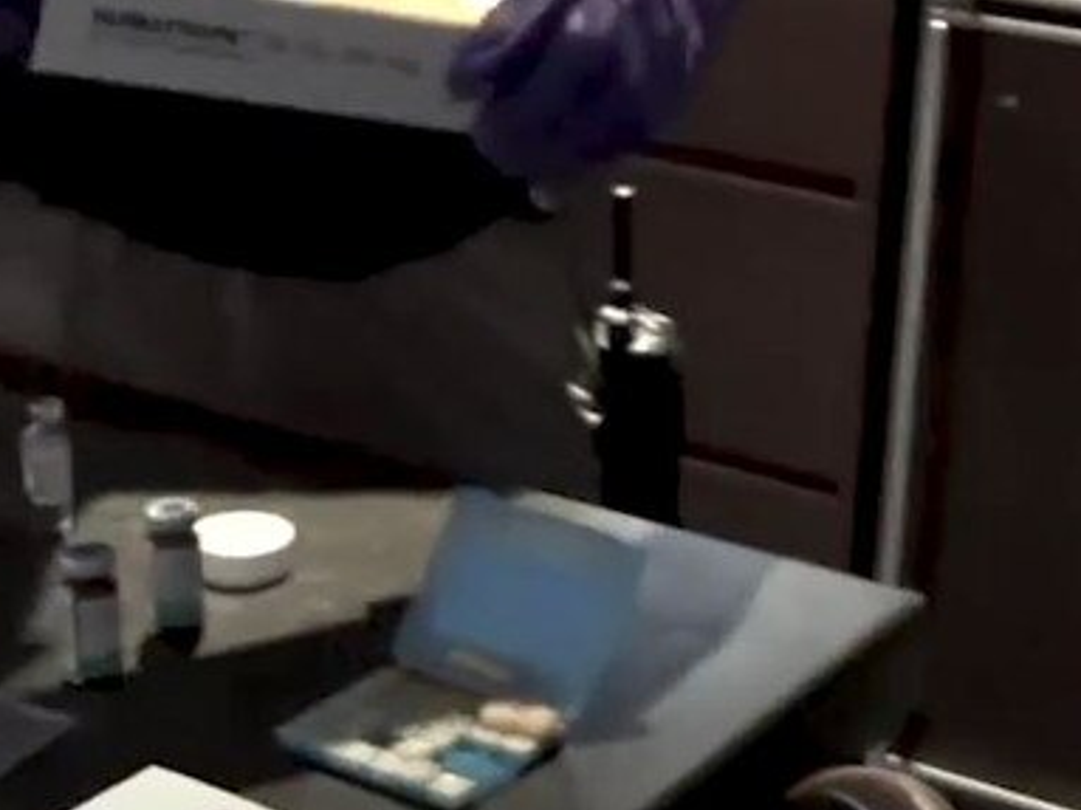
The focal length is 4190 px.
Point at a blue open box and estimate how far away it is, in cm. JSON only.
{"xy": [486, 644], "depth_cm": 141.3}
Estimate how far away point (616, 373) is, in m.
1.723
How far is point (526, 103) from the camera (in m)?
1.452
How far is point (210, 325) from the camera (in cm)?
167.9
